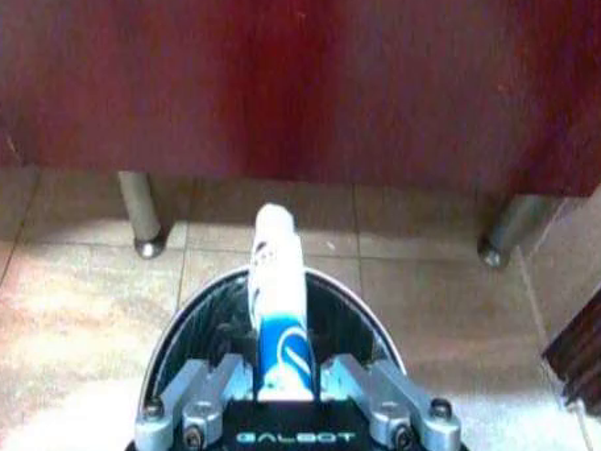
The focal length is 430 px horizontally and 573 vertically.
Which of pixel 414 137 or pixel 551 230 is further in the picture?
pixel 551 230

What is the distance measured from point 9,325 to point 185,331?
456 millimetres

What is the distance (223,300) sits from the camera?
0.41 meters

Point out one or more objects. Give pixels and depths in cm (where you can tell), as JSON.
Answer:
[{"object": "trash bin", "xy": [197, 325], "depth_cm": 39.4}, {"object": "tiled floor", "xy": [5, 325], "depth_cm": 65.2}, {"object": "white tube", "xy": [278, 307]}]

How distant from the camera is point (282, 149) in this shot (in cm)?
53.1

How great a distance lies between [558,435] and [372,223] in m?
0.36

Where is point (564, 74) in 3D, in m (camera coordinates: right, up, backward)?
(0.272, 0.118, -0.468)

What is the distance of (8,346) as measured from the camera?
0.64 meters

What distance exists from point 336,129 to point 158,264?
0.39 m

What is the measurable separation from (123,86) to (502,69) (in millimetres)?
408

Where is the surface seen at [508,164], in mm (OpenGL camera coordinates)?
(254, 57, -553)

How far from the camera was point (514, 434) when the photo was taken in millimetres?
645

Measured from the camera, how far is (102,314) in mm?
678

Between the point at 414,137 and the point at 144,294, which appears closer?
the point at 414,137

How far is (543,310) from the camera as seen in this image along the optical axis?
0.70m

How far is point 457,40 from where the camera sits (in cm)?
43.6

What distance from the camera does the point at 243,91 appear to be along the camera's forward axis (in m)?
0.47

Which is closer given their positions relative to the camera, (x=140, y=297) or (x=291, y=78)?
(x=291, y=78)
